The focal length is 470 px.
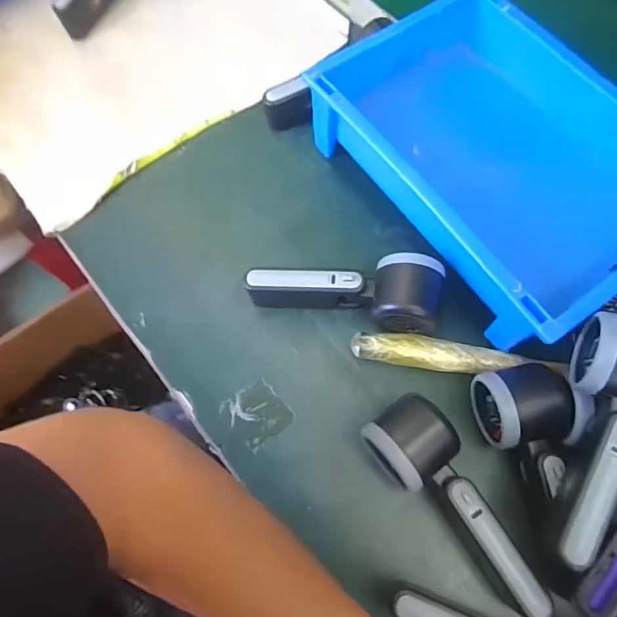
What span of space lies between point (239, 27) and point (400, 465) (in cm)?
54.9

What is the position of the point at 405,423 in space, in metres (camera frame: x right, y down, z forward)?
(0.071, 0.085, 0.348)

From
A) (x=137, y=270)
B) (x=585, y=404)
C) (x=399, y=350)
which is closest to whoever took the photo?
(x=585, y=404)

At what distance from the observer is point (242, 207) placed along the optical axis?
47.5 centimetres

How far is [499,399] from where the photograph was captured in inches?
13.73

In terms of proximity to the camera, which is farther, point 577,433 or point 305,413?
point 305,413

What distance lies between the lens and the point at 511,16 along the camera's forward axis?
446 mm

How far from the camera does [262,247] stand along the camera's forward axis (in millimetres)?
456

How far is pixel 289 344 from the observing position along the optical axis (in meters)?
0.43

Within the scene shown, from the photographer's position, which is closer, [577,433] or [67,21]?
[577,433]

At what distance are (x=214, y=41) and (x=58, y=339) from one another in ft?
2.26

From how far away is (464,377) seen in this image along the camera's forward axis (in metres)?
0.40

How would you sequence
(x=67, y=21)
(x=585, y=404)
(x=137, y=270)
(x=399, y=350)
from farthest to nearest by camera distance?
(x=67, y=21) → (x=137, y=270) → (x=399, y=350) → (x=585, y=404)

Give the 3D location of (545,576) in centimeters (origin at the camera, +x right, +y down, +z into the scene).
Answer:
(17.2, 19.5, 34.5)

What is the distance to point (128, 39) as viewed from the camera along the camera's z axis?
57.6cm

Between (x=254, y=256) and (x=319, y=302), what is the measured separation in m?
0.08

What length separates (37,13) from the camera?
21.89 inches

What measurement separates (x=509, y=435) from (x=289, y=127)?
36.4 centimetres

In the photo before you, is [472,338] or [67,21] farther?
[67,21]

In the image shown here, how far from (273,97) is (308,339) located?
242 millimetres

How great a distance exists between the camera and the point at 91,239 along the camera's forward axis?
46.4cm

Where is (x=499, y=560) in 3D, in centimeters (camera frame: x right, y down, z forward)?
(13.1, 17.2, 32.4)

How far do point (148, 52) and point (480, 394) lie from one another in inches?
21.40
